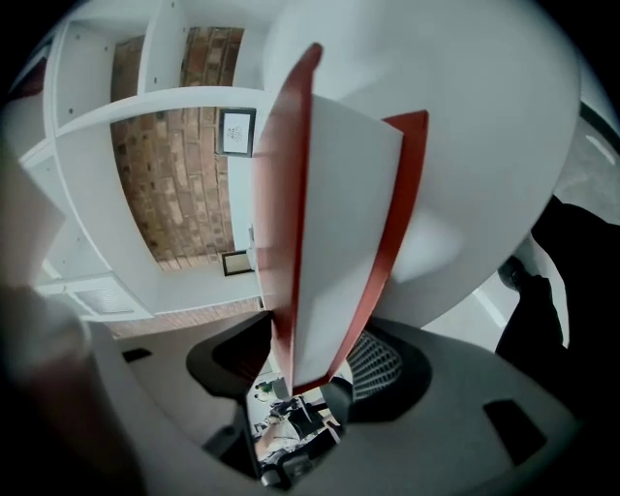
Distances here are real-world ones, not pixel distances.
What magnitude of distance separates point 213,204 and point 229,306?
97.5cm

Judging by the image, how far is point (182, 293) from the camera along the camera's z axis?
0.535 metres

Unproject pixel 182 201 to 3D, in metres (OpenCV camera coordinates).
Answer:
(-0.535, -0.186, 0.496)

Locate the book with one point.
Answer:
[340,214]

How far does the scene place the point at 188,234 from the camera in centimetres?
60.5

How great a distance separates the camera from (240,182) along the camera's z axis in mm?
489

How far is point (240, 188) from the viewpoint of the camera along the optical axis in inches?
19.88

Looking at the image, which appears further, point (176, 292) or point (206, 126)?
point (176, 292)

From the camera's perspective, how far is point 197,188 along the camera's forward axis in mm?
498

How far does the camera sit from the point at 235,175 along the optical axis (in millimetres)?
469

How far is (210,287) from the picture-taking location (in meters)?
0.604

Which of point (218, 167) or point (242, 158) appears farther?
point (218, 167)

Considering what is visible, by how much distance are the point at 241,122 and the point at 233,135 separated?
47 millimetres

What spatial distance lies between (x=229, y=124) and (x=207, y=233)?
516 mm

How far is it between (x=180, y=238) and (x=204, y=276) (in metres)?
0.227

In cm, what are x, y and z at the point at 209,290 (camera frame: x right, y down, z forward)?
(-46.1, 21.1, 59.2)

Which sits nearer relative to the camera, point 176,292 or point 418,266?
point 418,266

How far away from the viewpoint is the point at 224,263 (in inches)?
26.31
